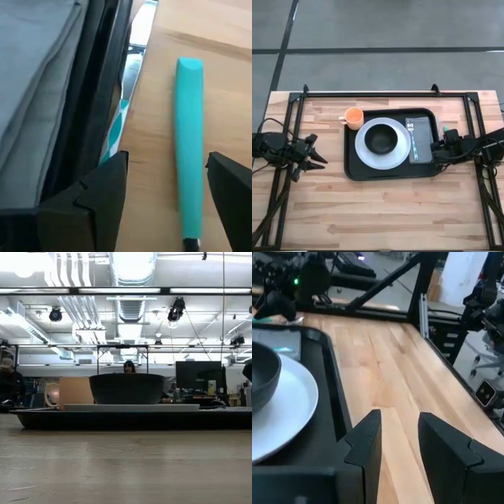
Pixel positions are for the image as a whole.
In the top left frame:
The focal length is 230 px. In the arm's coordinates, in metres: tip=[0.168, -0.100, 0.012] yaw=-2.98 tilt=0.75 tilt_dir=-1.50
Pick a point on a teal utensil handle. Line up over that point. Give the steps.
Teal utensil handle: at (188, 140)
Spot straight below the gripper: (163, 175)
Gap right in the picture: about 0.014 m
Gap up in the picture: about 0.020 m
Picture right, in the arm's axes = (cos(yaw), sin(yaw)) = (cos(-2.98), sin(-2.98)) = (-0.987, -0.161)
Picture up, in the arm's axes = (-sin(yaw), cos(yaw)) = (0.161, -0.987)
Move = gap right * picture right + gap up * picture up = 0.014 * (-0.987, -0.161) + 0.020 * (0.161, -0.987) = (-0.011, -0.022) m
New position = tip + move = (0.168, -0.100) + (-0.011, -0.022) = (0.157, -0.122) m
Length of the move = sqrt((-0.011)^2 + (-0.022)^2) = 0.025 m
Already lined up (within 0.02 m)? 0.025 >= 0.02, so no
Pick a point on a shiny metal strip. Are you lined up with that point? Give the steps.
Shiny metal strip: at (138, 35)
Spot straight below the gripper: (163, 175)
Gap right in the picture: about -0.018 m
Gap up in the picture: about 0.103 m
Picture right, in the arm's axes = (cos(yaw), sin(yaw)) = (cos(-2.98), sin(-2.98)) = (-0.987, -0.161)
Picture up, in the arm's axes = (-sin(yaw), cos(yaw)) = (0.161, -0.987)
Move = gap right * picture right + gap up * picture up = -0.018 * (-0.987, -0.161) + 0.103 * (0.161, -0.987) = (0.034, -0.099) m
New position = tip + move = (0.168, -0.100) + (0.034, -0.099) = (0.202, -0.199) m
Length of the move = sqrt(0.034^2 + (-0.099)^2) = 0.105 m
Lined up (within 0.02 m)? 0.105 >= 0.02, so no
